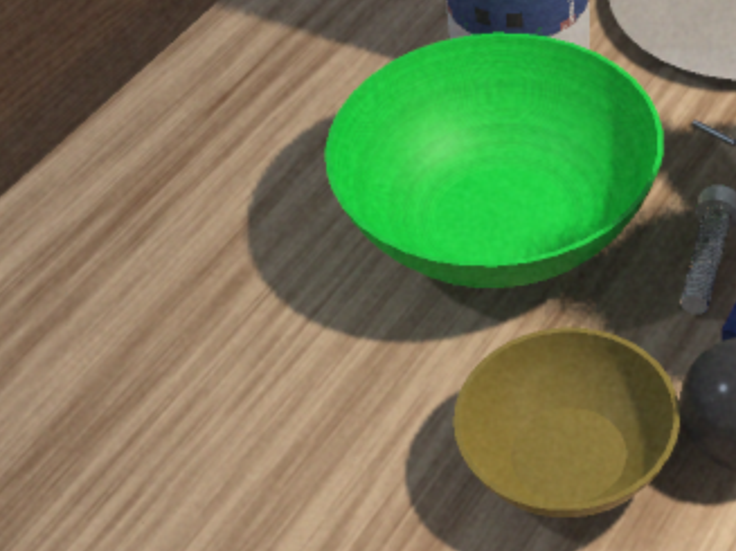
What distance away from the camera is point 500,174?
37.62 inches

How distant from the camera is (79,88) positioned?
6.892ft

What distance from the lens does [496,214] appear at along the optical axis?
93.4 centimetres

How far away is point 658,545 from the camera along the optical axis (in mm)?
782

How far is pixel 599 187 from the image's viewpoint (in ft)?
3.04

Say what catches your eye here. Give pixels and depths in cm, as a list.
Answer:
- bowl [494,158]: 96.3 cm
